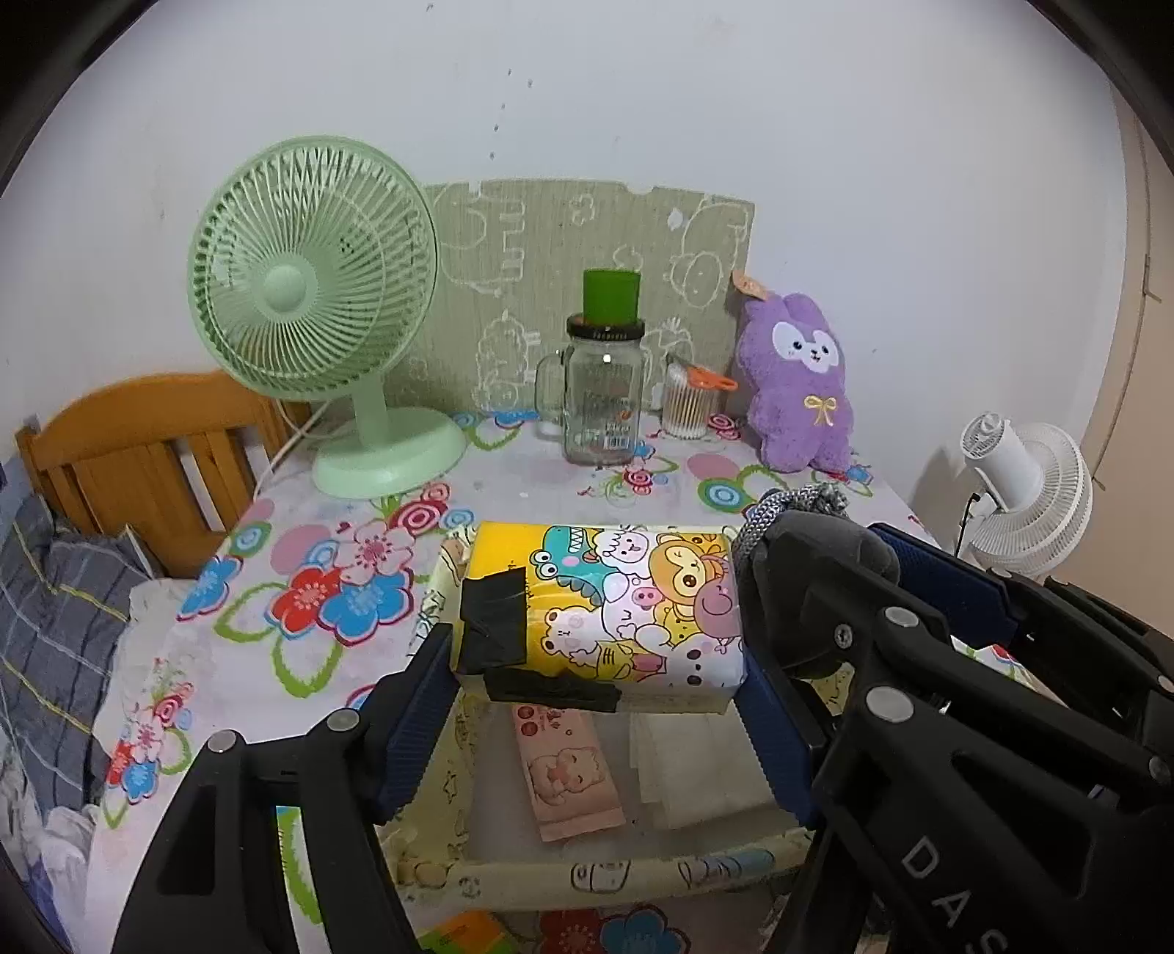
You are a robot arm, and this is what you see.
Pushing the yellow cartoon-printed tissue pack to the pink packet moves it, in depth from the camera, farther
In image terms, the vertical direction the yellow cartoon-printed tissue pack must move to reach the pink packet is down.
